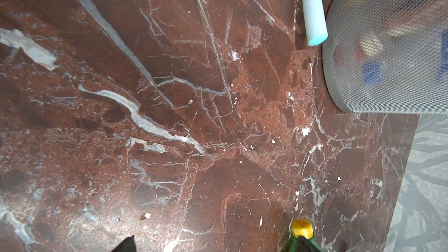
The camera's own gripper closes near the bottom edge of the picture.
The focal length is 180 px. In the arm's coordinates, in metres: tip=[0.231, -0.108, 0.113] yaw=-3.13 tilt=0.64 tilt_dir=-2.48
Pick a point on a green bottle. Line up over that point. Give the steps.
Green bottle: at (302, 229)
Where the gripper would land: (160, 190)
Gap right in the image ≈ 0.213 m
Gap up in the image ≈ -0.089 m
Image right, in the arm's axes = (cos(yaw), sin(yaw)) = (cos(-3.13), sin(-3.13)) = (-1.000, -0.012)
Image up, in the arm's axes = (-sin(yaw), cos(yaw)) = (0.012, -1.000)
Move = gap right * image right + gap up * image up = 0.213 * (-1.000, -0.012) + (-0.089) * (0.012, -1.000) = (-0.214, 0.086) m
Goal = tip + move = (0.231, -0.108) + (-0.214, 0.086) = (0.017, -0.022) m
Distance to move = sqrt((-0.214)^2 + 0.086^2) = 0.231 m
Lined up already (within 0.02 m)? 0.231 >= 0.02, so no
